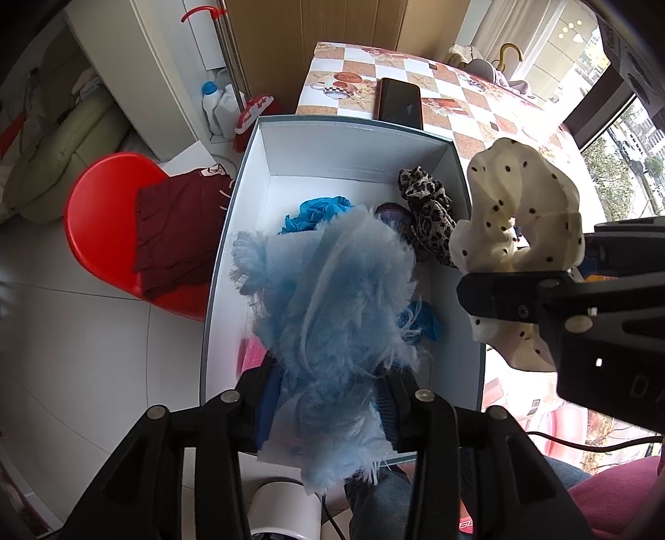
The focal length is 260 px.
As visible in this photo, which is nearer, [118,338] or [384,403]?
[384,403]

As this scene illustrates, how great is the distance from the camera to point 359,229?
0.10m

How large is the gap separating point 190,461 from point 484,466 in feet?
3.42

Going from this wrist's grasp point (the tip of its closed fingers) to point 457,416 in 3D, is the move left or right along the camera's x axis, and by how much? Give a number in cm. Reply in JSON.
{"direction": "right", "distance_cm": 4.3}

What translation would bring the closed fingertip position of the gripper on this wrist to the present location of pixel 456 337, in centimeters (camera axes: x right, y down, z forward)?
(11.6, 1.4, 7.2)

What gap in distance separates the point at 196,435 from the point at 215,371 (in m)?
0.12

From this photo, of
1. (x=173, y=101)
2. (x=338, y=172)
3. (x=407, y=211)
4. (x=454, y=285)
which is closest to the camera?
(x=454, y=285)

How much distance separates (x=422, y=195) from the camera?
21.6cm

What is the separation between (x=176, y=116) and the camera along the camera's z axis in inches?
27.45

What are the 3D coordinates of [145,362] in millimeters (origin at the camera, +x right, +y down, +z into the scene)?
(-682, 298, 753)

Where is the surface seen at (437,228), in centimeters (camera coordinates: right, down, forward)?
(8.9, -4.4, 19.0)

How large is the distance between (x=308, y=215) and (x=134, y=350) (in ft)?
3.12

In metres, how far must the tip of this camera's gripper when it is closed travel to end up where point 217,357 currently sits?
0.09

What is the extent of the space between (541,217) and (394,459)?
0.552 feet

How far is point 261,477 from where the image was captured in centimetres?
67.1

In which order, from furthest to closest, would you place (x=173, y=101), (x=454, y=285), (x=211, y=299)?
(x=173, y=101), (x=454, y=285), (x=211, y=299)

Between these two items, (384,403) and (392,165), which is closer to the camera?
(384,403)

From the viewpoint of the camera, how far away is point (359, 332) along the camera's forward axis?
0.09m

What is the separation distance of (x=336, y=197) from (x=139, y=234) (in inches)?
20.80

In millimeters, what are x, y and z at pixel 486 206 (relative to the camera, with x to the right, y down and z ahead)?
(60, -29, 79)

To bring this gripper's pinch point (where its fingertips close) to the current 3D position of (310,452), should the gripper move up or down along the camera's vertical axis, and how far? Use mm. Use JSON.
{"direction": "down", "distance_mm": 37}

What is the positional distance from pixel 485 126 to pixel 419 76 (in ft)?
0.56

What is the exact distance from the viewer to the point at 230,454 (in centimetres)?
5.1

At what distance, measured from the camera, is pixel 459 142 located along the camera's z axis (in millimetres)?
334

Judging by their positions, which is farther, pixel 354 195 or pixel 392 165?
pixel 354 195

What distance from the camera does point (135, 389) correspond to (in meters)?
0.73

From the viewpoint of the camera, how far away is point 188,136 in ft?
2.69
